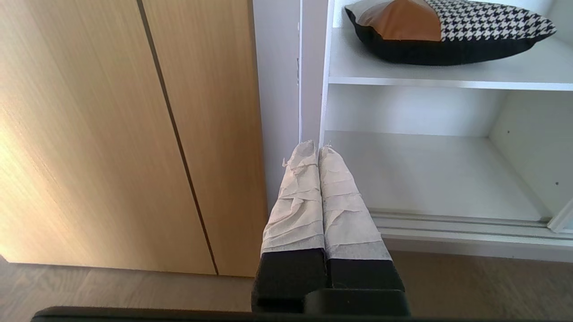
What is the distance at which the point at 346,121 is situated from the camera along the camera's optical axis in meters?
1.33

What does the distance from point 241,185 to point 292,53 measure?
0.29 meters

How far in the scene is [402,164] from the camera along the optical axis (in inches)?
46.67

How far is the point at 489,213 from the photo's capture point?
987mm

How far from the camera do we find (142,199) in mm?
685

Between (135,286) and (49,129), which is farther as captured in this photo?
(135,286)

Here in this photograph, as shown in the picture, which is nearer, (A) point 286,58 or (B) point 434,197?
(A) point 286,58

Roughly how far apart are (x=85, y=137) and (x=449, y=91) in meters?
1.26

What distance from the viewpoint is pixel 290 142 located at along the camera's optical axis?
2.345 ft

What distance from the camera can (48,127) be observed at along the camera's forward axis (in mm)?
575

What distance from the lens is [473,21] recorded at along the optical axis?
712 mm

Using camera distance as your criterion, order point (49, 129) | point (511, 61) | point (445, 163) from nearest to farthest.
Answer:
point (49, 129) < point (511, 61) < point (445, 163)

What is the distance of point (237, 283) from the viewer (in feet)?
2.88

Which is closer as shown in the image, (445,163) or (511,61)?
(511,61)

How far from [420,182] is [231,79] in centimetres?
88.3

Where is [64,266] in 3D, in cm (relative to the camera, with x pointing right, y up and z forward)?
(-68.8, -31.7, 90.5)

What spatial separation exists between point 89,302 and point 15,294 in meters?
0.26

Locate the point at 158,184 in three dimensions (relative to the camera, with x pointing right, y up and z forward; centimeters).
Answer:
(-28.4, -4.3, 65.3)

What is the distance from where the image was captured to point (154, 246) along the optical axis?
2.614 feet

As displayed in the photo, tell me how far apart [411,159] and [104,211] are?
109.4cm

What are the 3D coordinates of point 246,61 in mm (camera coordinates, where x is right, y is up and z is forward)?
(-63, 168, 473)

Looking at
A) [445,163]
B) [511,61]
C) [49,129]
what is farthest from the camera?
[445,163]

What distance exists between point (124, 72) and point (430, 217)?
0.96 m
